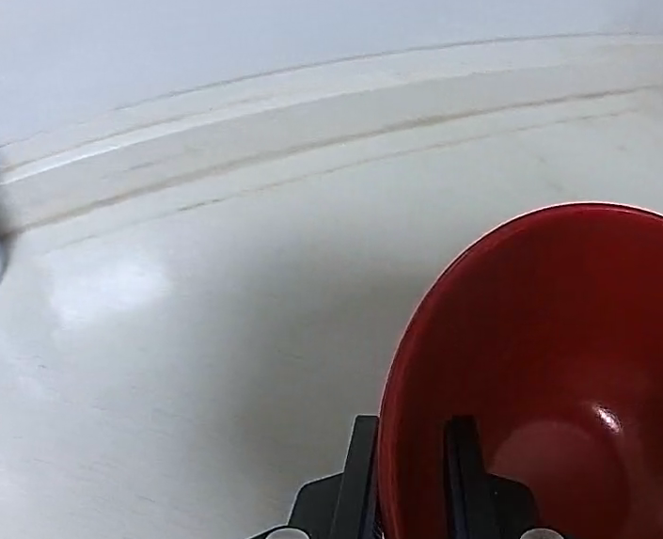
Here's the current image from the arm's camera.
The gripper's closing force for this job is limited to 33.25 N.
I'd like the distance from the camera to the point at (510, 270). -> 12.8 centimetres
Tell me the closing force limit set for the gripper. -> The gripper's closing force is limited to 33.25 N.
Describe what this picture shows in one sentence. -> A black two-fingered gripper straddles the rim of a red bowl on a shiny whitish surface with a raised edge behind it.
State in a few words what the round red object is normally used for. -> Holding or serving food
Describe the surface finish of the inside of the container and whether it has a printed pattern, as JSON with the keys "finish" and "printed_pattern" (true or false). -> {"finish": "smooth and glossy", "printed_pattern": false}
